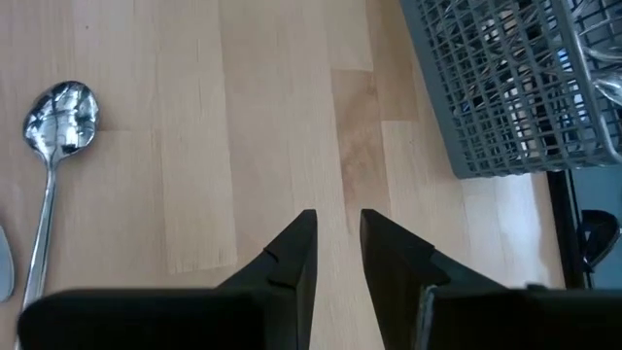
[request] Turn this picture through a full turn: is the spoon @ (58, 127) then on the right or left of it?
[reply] left
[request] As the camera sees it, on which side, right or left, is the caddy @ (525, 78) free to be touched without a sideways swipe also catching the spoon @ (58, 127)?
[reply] right
